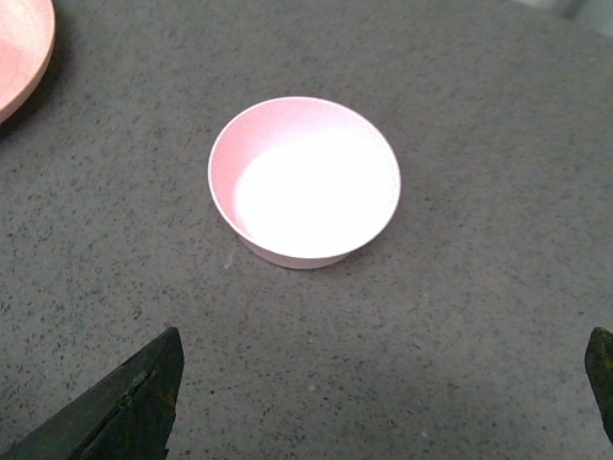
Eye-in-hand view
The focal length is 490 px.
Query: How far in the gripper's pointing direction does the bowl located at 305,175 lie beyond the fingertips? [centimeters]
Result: About 25.9 cm along the axis.
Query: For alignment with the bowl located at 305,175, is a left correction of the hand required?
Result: yes
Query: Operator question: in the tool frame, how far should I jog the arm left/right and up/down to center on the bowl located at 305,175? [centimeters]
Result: Shift 3.1 cm to the left and 7.6 cm down.
